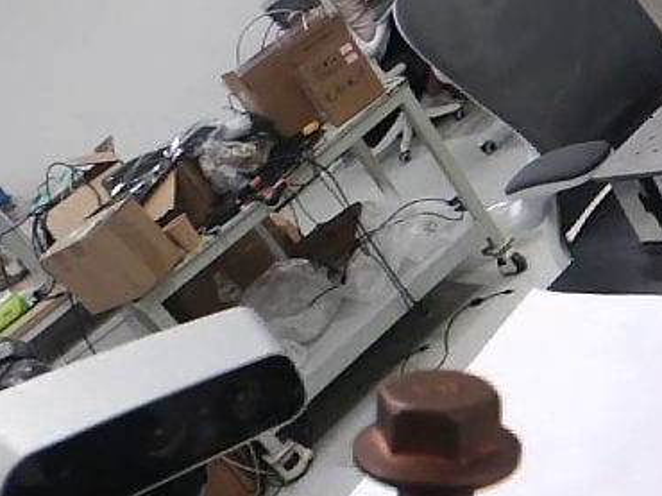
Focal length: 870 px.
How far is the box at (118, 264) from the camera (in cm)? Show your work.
True span ≈ 21.0 cm
Opposite edges: (83, 226), (143, 292)
Apparent span = √((143 − 83)² + (292 − 226)²) = 89 px
Distance = focal length × true span / apparent span = 870 × 21.0 / 89 = 205.3 cm
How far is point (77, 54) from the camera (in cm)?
355.2
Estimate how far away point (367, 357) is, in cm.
286.5
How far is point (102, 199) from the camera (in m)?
2.494
